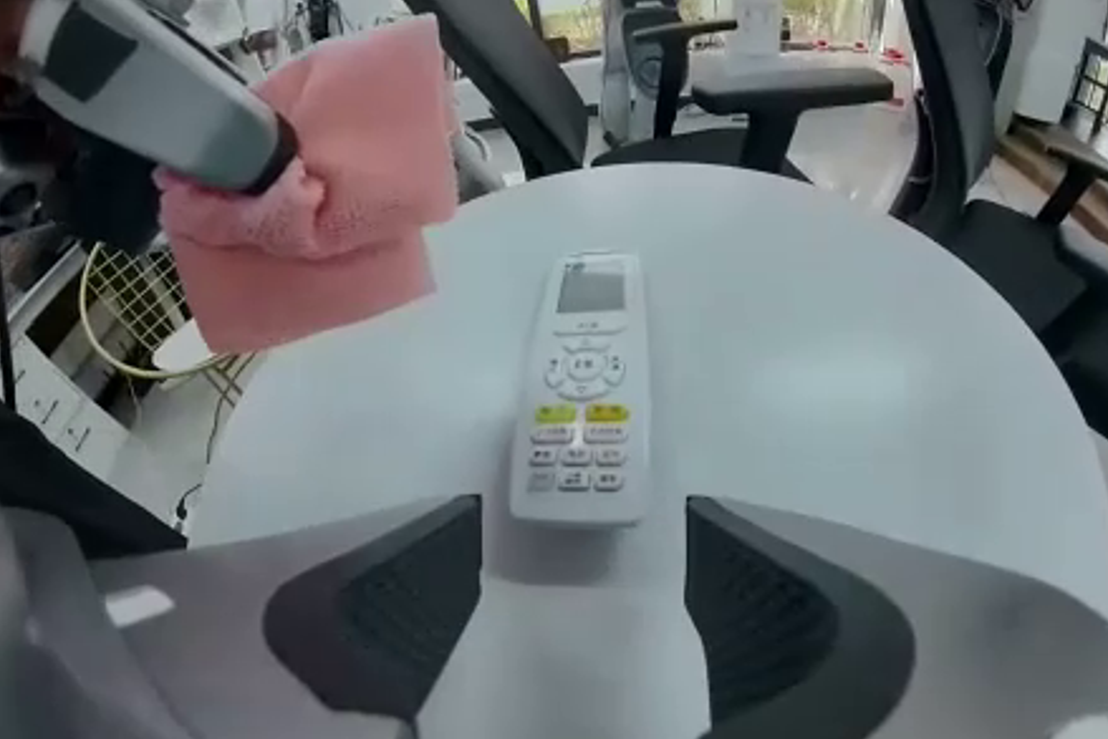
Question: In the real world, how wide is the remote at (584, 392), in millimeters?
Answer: 51mm

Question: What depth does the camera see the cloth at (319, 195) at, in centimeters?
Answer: 9.1cm

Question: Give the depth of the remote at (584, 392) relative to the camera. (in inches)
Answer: 6.1in

